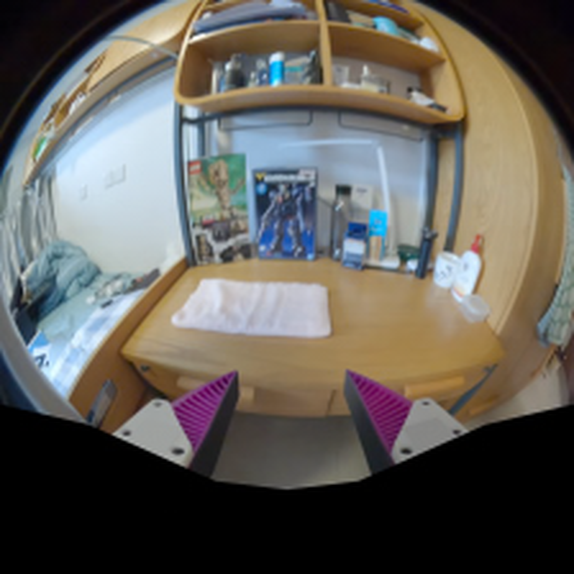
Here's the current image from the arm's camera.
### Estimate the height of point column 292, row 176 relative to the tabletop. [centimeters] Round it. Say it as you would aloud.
twenty-eight centimetres

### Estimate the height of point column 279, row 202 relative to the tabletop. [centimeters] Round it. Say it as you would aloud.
twenty centimetres

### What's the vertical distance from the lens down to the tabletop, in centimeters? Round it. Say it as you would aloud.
thirty-two centimetres

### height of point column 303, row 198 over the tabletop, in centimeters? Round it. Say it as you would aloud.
twenty-one centimetres

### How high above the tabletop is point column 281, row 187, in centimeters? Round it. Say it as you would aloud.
twenty-five centimetres

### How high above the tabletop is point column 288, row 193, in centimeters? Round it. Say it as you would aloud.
twenty-three centimetres

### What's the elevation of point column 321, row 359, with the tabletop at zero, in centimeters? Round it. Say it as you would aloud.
zero centimetres

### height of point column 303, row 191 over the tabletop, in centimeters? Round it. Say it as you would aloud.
twenty-three centimetres

